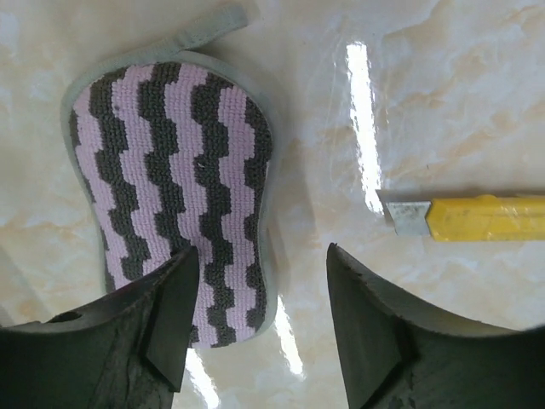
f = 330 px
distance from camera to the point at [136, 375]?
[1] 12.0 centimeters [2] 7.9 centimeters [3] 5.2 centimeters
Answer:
[2]
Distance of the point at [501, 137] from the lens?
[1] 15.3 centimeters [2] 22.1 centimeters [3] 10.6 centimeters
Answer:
[1]
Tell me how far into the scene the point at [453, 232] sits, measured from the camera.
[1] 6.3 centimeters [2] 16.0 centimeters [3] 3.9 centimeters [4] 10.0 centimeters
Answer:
[2]
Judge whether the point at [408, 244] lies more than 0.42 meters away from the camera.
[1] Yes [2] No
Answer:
[2]
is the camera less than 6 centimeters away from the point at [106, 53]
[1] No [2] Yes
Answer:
[1]
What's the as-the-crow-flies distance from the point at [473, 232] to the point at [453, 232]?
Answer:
1.0 centimeters
